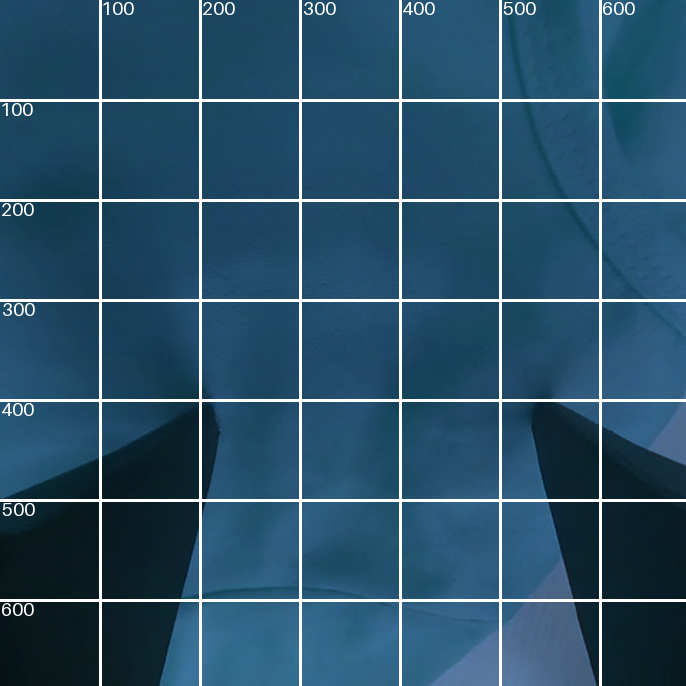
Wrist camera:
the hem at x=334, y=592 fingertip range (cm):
7.7
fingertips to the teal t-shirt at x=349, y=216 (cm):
5.4
